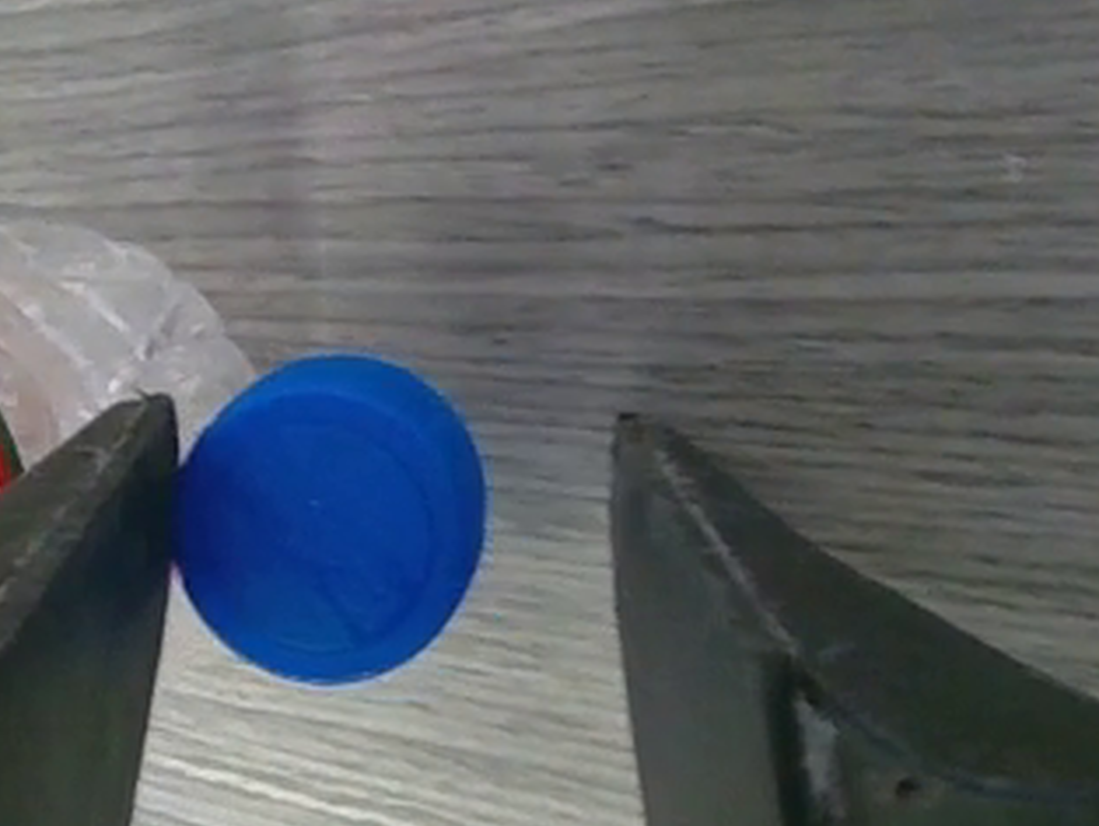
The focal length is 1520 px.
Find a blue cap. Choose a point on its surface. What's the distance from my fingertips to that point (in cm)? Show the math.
Where the fingertips would meet: pixel (387, 453), depth ≈ 14.9 cm
Blue cap: pixel (330, 470), depth ≈ 13.4 cm
Forward = object depth - fingertip depth = 13.4 - 14.9 = -1.5 cm
Right of the fingertips ≈ -0.5 cm
Down from the fingertips ≈ 0.0 cm
Straight-line distance = √(forward² + right² + down²) = √((-1.5)² + (-0.5)² + 0.0²) = 1.6 cm
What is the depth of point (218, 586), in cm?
13.7
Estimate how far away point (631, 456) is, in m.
0.13
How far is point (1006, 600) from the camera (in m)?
0.13
